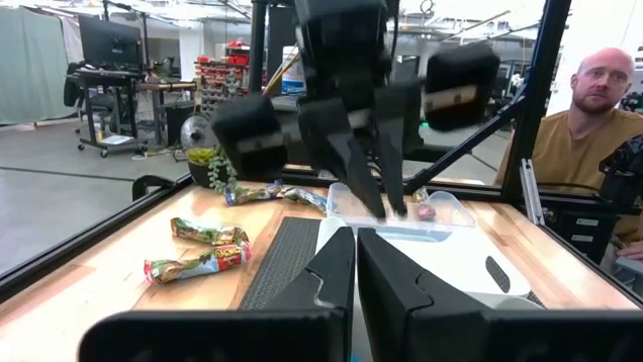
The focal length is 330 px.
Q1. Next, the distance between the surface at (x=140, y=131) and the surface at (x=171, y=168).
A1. roughly 85 cm

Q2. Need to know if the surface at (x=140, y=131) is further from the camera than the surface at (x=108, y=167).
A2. yes

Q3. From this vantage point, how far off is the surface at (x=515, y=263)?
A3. 49 cm.

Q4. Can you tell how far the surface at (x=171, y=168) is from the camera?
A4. Estimated at 330 cm.

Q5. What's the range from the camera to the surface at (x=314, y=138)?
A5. 21 cm from the camera.

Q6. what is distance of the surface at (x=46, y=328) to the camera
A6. The camera is 32 cm from the surface at (x=46, y=328).

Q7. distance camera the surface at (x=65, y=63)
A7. Somewhere near 375 cm.

